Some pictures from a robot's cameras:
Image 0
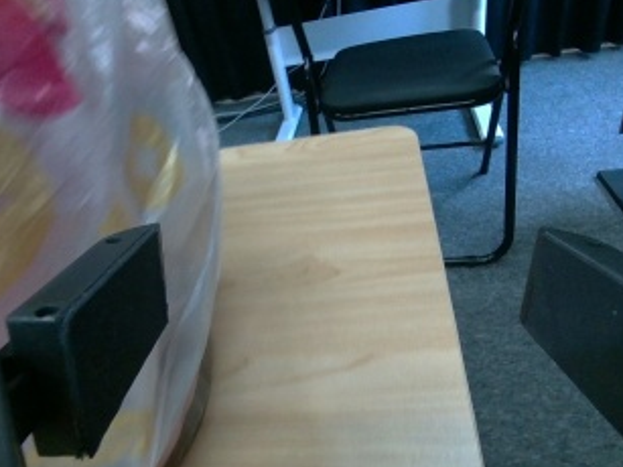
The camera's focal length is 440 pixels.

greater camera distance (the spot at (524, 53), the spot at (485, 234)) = spot at (524, 53)
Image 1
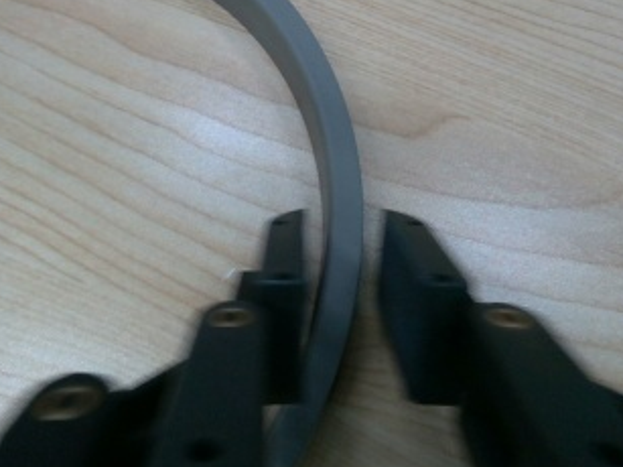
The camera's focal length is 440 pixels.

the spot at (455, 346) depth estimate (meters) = 0.08
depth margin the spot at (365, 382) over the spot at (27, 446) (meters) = 0.06
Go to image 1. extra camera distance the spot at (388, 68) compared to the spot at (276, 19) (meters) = 0.03
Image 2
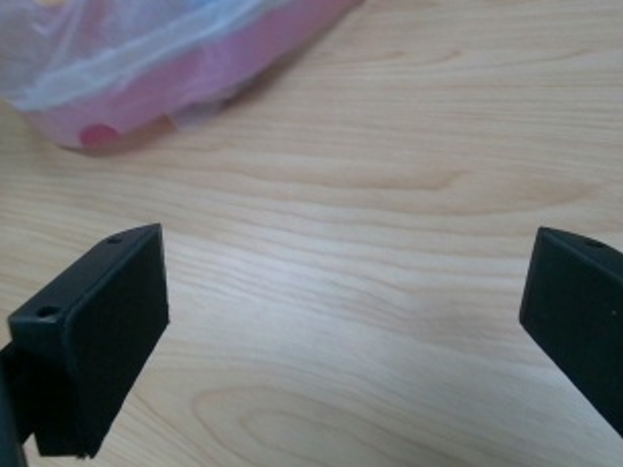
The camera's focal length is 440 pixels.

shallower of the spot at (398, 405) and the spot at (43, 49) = spot at (398, 405)
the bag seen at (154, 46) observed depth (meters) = 0.22
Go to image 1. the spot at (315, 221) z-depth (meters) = 0.11
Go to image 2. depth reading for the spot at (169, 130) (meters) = 0.27
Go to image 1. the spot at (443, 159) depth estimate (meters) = 0.12
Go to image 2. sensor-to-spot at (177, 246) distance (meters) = 0.21
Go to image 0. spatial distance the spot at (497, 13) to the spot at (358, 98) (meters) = 1.07
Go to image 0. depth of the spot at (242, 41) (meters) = 1.99
